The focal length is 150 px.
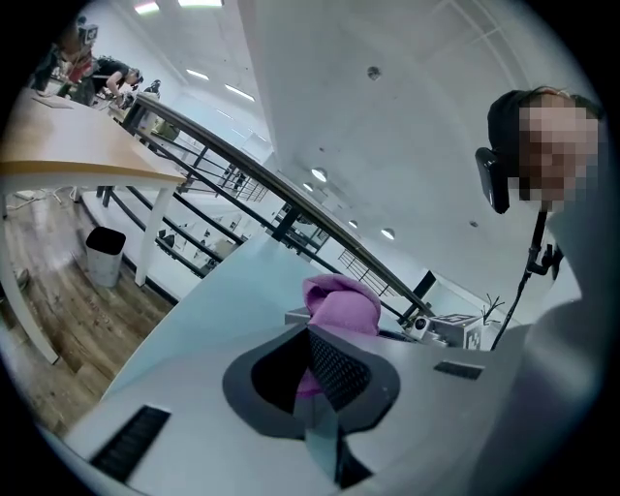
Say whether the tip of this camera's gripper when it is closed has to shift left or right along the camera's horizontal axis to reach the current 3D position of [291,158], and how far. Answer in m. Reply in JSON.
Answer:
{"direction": "left", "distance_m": 0.733}

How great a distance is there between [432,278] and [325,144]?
5.846m

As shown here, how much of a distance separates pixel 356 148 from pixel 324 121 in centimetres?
107.6

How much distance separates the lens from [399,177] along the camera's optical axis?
3238 mm

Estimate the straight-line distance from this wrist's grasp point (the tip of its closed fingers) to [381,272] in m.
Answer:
1.008

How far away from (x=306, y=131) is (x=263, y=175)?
3.976 m

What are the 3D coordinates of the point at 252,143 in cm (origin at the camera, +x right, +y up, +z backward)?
(-200.6, 363.1, -429.8)

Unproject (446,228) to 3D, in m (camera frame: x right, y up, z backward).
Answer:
(3.911, 0.556, -3.287)

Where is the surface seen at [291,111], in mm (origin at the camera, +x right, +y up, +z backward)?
(-390, 2842, -2397)

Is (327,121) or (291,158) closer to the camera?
(327,121)

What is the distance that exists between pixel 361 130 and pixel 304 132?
165.5 cm

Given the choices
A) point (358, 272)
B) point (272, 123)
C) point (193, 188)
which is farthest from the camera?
point (358, 272)

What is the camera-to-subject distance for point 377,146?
286.5 centimetres

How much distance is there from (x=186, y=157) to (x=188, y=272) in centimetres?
187.4

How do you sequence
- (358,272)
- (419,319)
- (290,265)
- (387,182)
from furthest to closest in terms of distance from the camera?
(358,272) > (387,182) > (290,265) > (419,319)

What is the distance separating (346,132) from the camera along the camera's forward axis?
298.6cm

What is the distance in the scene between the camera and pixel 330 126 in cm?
304.0

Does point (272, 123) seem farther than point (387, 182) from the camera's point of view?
No

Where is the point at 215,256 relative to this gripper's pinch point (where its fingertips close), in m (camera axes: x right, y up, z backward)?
(-0.614, -0.003, -0.736)

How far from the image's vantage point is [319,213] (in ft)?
2.573

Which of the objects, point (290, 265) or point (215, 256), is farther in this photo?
point (215, 256)

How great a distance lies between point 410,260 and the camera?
5040 millimetres

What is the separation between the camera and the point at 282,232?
0.816 m

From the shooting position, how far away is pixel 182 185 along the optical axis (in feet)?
5.610

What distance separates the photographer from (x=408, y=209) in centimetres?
399.5

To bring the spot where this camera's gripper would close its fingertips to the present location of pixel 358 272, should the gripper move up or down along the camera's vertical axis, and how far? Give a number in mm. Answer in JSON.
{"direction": "down", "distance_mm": 1080}

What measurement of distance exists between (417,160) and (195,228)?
532.8 centimetres
